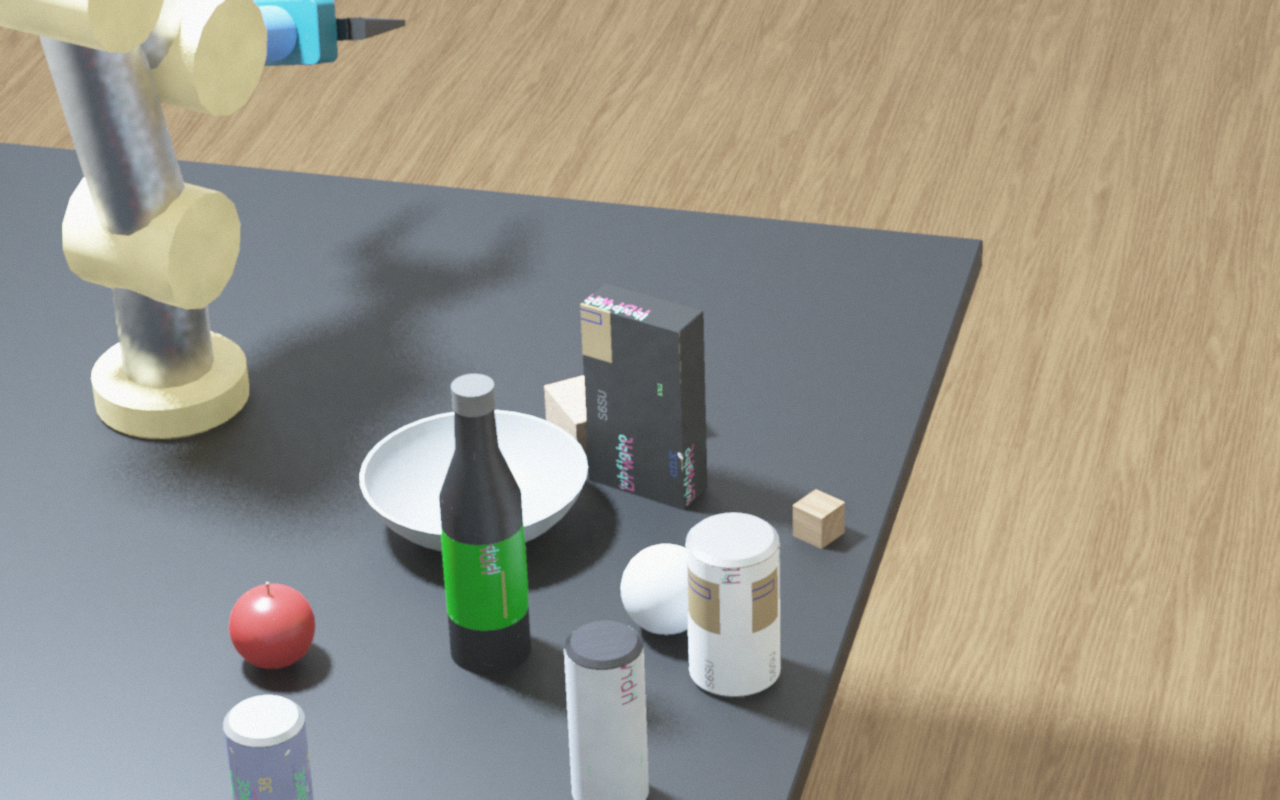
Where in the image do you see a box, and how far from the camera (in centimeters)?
(645,395), 244.3 centimeters

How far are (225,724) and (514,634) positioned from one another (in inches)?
12.04

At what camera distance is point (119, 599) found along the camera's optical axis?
240.1cm

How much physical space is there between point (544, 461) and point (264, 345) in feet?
1.111

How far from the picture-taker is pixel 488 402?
220.5 cm

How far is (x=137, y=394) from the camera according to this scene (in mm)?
2586

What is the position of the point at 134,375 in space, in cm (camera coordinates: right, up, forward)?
(-41.7, 2.0, 259.7)

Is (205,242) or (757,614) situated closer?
(757,614)

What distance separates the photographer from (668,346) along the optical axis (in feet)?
7.894

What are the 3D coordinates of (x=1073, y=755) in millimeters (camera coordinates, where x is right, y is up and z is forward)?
(459, -376, 3332)

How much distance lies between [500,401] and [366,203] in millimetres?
379

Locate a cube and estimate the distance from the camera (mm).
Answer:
(818,519), 2418 mm

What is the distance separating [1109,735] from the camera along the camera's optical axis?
3359mm

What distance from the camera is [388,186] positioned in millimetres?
2954

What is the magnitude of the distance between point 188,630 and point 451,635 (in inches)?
8.20

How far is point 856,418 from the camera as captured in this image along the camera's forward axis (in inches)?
101.84

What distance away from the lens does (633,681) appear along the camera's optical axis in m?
2.109

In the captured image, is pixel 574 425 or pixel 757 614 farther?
pixel 574 425

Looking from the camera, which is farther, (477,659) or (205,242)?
(205,242)
